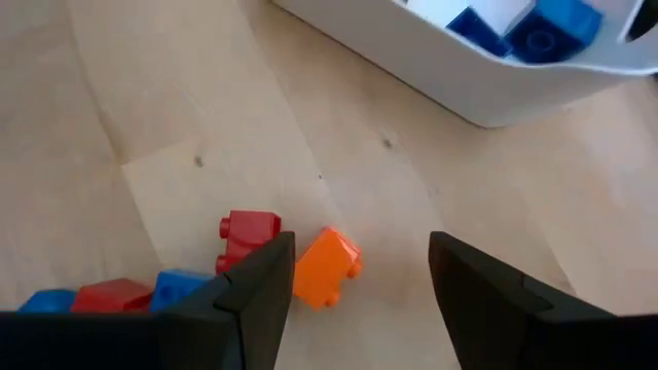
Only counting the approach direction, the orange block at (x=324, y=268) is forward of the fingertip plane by 2.5 centimetres.
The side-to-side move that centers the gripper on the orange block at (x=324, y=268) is 1.3 centimetres to the left.
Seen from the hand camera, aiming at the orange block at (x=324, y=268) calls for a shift down.
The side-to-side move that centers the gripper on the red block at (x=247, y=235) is 4.7 centimetres to the left.
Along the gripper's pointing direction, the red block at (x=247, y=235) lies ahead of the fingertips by 3.1 centimetres.
